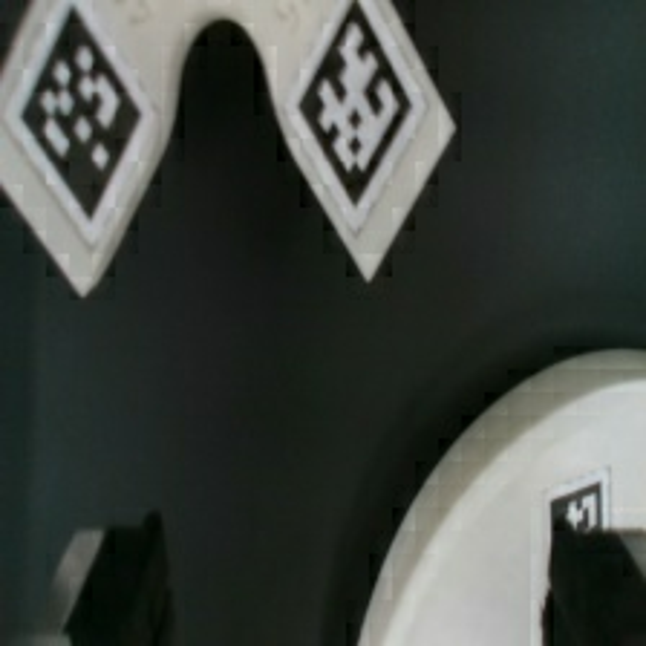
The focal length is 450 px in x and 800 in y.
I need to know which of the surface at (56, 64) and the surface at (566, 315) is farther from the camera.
The surface at (566, 315)
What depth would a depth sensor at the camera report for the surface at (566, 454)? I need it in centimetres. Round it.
17 centimetres
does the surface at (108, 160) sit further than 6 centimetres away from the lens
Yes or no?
Yes
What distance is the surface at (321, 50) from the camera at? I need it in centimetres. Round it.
11 centimetres
